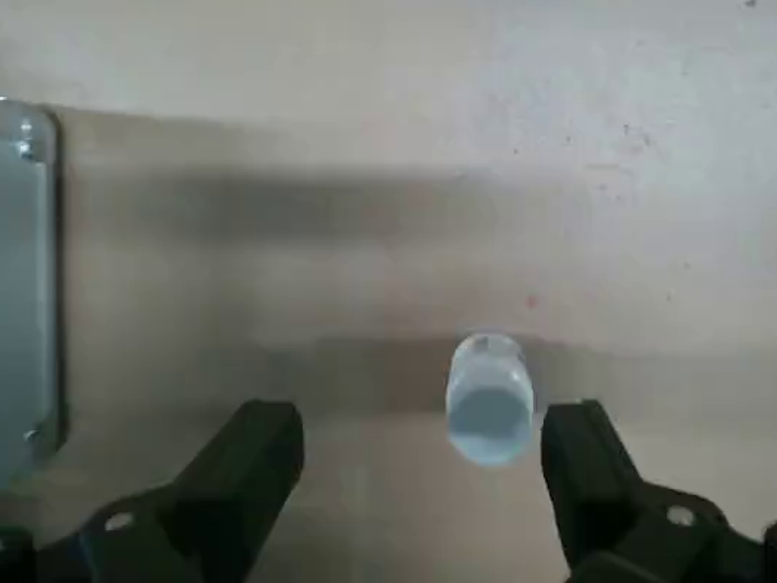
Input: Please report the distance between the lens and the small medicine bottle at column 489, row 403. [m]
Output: ~0.19 m
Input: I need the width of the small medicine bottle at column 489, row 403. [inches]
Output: ~1 in
